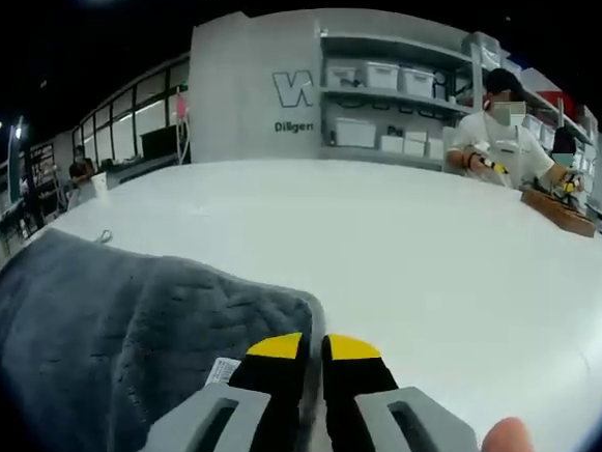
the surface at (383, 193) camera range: 1.4 feet
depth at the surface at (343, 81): 5.2 feet
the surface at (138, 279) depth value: 0.6 feet
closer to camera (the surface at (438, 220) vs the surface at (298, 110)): the surface at (438, 220)
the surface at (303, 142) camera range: 8.0 feet
